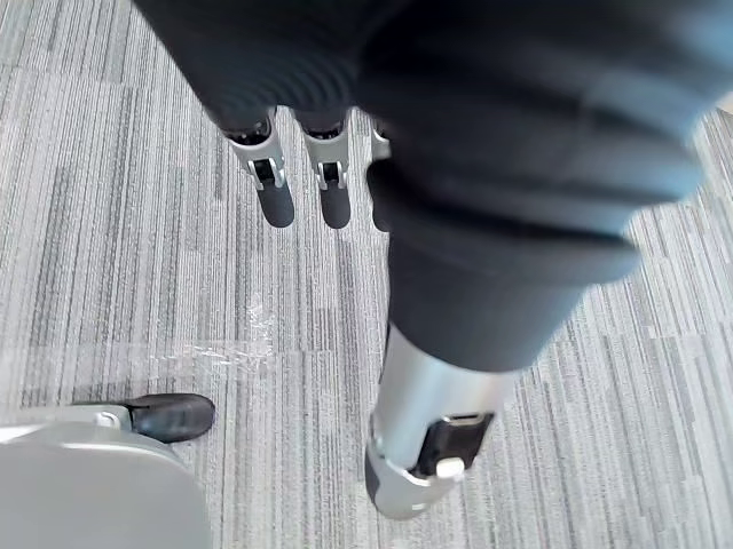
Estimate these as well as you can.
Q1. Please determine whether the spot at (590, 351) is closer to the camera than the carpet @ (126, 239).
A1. No

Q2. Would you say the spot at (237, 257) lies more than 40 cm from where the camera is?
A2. Yes

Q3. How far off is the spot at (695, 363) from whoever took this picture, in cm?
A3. Around 120.3 cm.

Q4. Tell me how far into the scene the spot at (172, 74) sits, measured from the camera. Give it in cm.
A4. Its depth is about 65.3 cm.

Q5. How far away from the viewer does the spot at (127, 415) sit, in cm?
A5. 49.3 cm or so.

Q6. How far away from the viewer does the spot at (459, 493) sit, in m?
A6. Roughly 0.655 m.

